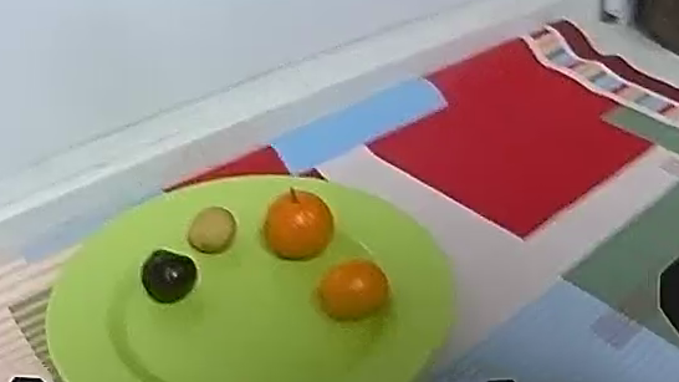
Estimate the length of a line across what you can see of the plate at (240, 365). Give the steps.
True size ≈ 21.6 cm
Opposite edges: (46, 313), (452, 313)
Size in the image = 452 - 46 = 406 px
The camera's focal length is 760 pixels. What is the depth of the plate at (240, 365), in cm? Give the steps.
Depth = focal length × true size / size in the image = 760 × 21.6 / 406 = 40.4 cm
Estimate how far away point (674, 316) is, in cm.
12.7
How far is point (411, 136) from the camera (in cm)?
56.2
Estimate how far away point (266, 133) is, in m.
0.54
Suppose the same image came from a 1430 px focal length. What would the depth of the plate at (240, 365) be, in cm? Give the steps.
Depth = focal length × true size / size in the image = 1430 × 21.6 / 406 = 76.1 cm
